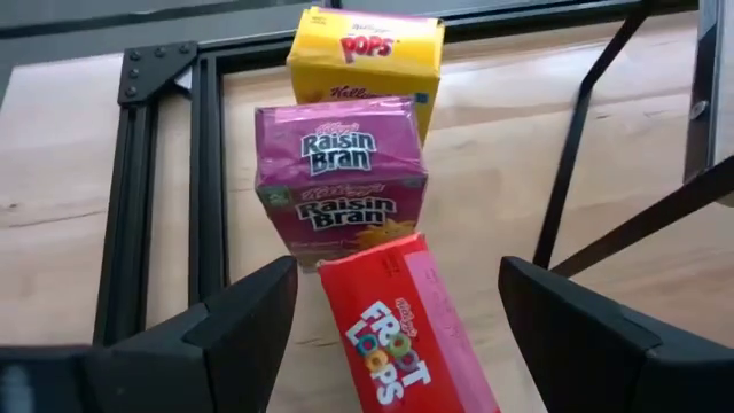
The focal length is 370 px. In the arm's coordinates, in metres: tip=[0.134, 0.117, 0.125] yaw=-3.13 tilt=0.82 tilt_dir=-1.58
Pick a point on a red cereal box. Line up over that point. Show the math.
Red cereal box: pixel (414, 363)
Going straight down, the gripper lands at: (398, 290)
Error right in the picture ≈ 0.004 m
Error up in the picture ≈ -0.022 m
Picture right, in the arm's axes = (cos(yaw), sin(yaw)) = (cos(-3.13), sin(-3.13)) = (-1.000, -0.012)
Picture up, in the arm's axes = (-sin(yaw), cos(yaw)) = (0.012, -1.000)
Move = error right × picture right + error up × picture up = 0.004 × (-1.000, -0.012) + (-0.022) × (0.012, -1.000) = (-0.004, 0.022) m
New position = tip + move = (0.134, 0.117) + (-0.004, 0.022) = (0.130, 0.139) m
Distance to move = √((-0.004)² + 0.022²) = 0.022 m
Lined up before the move (within 0.02 m)? 0.022 ≥ 0.02, so no
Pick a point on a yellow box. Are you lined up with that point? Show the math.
Yellow box: pixel (362, 55)
Going straight down, the gripper lands at: (398, 290)
Error right in the picture ≈ -0.014 m
Error up in the picture ≈ 0.113 m
Picture right, in the arm's axes = (cos(yaw), sin(yaw)) = (cos(-3.13), sin(-3.13)) = (-1.000, -0.012)
Picture up, in the arm's axes = (-sin(yaw), cos(yaw)) = (0.012, -1.000)
Move = error right × picture right + error up × picture up = -0.014 × (-1.000, -0.012) + 0.113 × (0.012, -1.000) = (0.015, -0.113) m
New position = tip + move = (0.134, 0.117) + (0.015, -0.113) = (0.149, 0.004) m
Distance to move = √(0.015² + (-0.113)²) = 0.114 m
Lined up (within 0.02 m)? 0.114 ≥ 0.02, so no
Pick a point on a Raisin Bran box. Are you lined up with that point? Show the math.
Raisin Bran box: pixel (340, 181)
Going straight down, the gripper lands at: (398, 290)
Error right in the picture ≈ -0.022 m
Error up in the picture ≈ 0.047 m
Picture right, in the arm's axes = (cos(yaw), sin(yaw)) = (cos(-3.13), sin(-3.13)) = (-1.000, -0.012)
Picture up, in the arm's axes = (-sin(yaw), cos(yaw)) = (0.012, -1.000)
Move = error right × picture right + error up × picture up = -0.022 × (-1.000, -0.012) + 0.047 × (0.012, -1.000) = (0.023, -0.047) m
New position = tip + move = (0.134, 0.117) + (0.023, -0.047) = (0.157, 0.070) m
Distance to move = √(0.023² + (-0.047)²) = 0.052 m
Lined up (within 0.02 m)? 0.052 ≥ 0.02, so no
